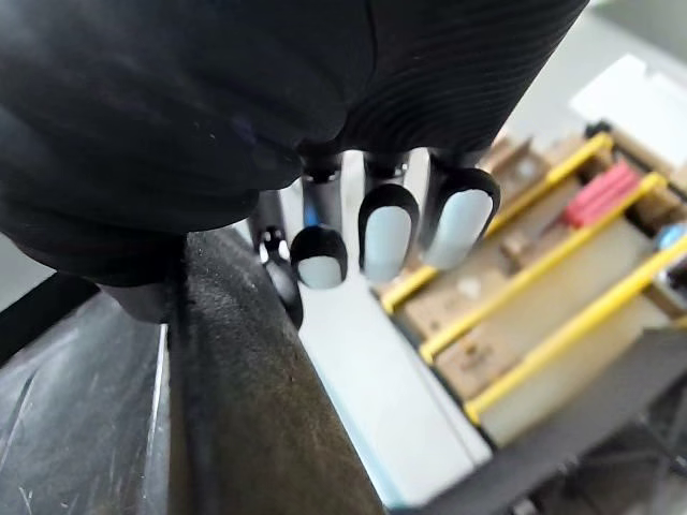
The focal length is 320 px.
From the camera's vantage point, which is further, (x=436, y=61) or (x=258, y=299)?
(x=258, y=299)

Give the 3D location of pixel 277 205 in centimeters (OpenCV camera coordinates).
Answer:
(-2.6, -2.9, 14.7)

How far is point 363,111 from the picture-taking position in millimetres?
76

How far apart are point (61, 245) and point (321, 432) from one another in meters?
0.07

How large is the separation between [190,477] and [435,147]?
9.3 centimetres

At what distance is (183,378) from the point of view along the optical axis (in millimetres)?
57

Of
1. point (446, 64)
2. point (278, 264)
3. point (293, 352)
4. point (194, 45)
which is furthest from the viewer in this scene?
point (278, 264)

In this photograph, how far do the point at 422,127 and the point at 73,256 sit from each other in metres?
0.09

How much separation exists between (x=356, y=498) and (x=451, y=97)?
0.291 feet

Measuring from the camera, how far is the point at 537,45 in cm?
6.2

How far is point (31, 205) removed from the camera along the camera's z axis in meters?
0.06

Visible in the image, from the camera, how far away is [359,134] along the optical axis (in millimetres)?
86

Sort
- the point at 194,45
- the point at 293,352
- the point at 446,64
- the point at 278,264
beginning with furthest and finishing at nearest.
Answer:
the point at 278,264 > the point at 293,352 > the point at 446,64 > the point at 194,45

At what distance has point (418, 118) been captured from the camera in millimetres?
80

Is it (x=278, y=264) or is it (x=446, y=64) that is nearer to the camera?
(x=446, y=64)

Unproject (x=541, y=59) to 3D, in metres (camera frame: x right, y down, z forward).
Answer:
(0.042, -0.043, 0.066)

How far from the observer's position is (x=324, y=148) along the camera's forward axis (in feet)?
0.31

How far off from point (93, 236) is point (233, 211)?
1.05 inches

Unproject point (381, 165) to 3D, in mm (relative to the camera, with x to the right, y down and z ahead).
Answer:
(16, -35, 111)

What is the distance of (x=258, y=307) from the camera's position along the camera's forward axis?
9.2 cm

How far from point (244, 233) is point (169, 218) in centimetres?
7.2

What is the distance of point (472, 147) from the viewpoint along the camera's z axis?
0.306 feet
